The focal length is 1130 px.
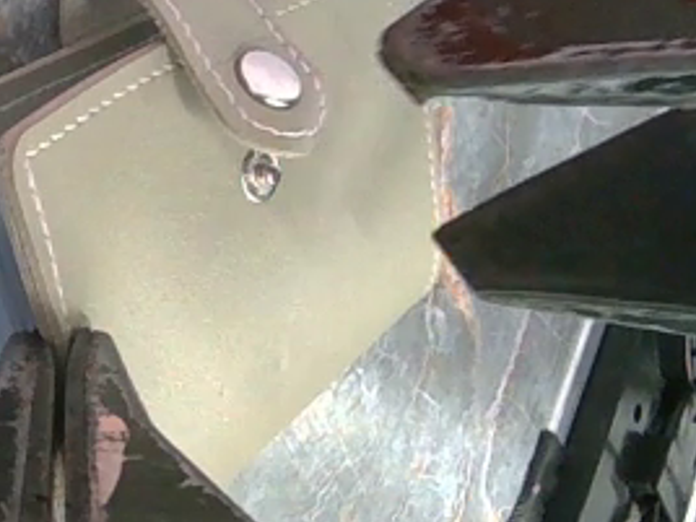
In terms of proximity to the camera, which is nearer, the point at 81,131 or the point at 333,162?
the point at 81,131

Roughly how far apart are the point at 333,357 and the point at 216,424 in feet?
0.11

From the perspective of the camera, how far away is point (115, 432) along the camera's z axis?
103 millimetres

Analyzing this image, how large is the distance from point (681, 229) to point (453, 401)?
111 mm

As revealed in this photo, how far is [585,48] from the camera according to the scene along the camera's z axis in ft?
0.45

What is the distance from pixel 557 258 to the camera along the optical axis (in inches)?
7.07

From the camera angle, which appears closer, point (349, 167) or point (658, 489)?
point (349, 167)

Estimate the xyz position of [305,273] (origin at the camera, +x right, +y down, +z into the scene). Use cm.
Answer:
(-0.7, 0.2, 18.1)

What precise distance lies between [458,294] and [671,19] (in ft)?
0.48

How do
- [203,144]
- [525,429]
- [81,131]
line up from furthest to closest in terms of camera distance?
[525,429] → [203,144] → [81,131]

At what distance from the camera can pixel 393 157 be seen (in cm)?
20.1

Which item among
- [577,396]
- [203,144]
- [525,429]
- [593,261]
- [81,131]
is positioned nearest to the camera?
[81,131]

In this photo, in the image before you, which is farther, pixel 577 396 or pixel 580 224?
pixel 577 396

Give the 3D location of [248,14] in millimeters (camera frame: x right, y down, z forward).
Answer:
(-14, -35, 159)

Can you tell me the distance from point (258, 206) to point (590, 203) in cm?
5.1

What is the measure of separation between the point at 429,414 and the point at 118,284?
14.0 centimetres

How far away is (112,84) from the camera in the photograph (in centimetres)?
14.0

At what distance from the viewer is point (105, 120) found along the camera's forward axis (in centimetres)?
13.9

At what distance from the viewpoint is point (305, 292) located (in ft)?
0.59

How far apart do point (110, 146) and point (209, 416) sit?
0.04m

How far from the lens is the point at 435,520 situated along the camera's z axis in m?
0.28

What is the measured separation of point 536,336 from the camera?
0.32 meters

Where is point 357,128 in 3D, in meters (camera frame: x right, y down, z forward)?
(0.001, -0.022, 0.190)
